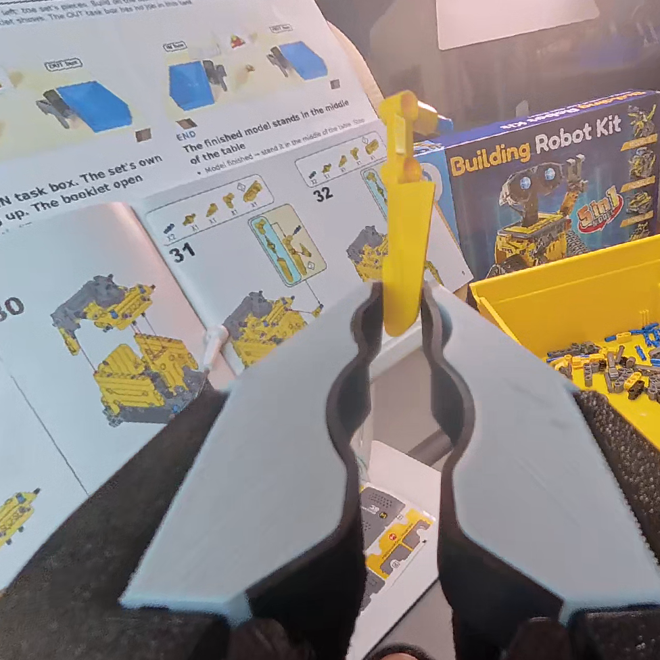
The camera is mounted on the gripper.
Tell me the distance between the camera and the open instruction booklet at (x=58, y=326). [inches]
The open instruction booklet at (x=58, y=326) sits about 10 inches away.
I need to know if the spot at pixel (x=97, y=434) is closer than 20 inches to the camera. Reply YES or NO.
YES
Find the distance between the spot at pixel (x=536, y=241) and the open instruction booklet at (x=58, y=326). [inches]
Somewhere around 20 inches.
